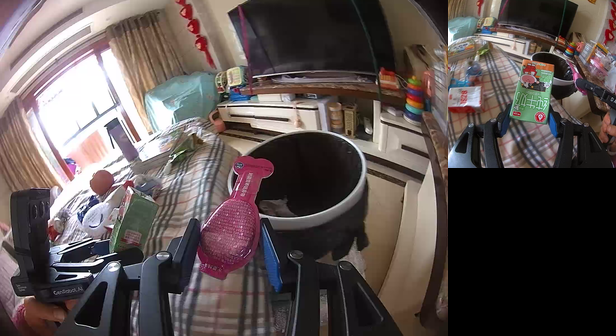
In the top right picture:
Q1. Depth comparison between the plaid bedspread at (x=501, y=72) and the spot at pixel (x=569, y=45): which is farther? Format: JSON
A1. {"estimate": "spot at pixel (x=569, y=45)"}

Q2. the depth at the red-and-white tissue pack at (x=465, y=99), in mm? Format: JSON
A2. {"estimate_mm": 112}

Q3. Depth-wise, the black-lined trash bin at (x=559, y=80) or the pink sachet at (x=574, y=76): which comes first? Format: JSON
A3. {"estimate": "pink sachet"}

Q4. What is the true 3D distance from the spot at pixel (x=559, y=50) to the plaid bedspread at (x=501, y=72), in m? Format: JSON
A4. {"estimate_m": 1.097}

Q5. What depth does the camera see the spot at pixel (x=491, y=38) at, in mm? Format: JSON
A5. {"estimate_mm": 1077}

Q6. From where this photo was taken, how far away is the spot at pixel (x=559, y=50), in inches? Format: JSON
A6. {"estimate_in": 42.3}

